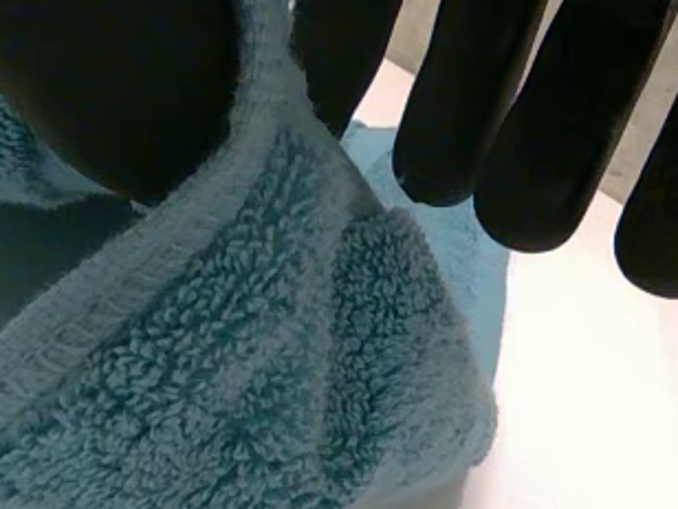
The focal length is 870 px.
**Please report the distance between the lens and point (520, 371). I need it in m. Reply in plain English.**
That's 0.329 meters.

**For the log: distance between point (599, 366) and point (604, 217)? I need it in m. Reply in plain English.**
My estimate is 0.254 meters.

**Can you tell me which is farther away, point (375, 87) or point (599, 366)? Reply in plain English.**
That would be point (375, 87).

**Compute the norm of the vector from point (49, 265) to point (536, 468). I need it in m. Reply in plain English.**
Roughly 0.162 meters in a straight line.

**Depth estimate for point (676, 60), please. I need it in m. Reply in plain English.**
It's roughly 0.624 meters from the lens.

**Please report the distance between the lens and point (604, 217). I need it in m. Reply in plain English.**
It's 0.603 meters away.

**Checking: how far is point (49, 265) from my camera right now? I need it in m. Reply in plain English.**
Close to 0.246 meters.

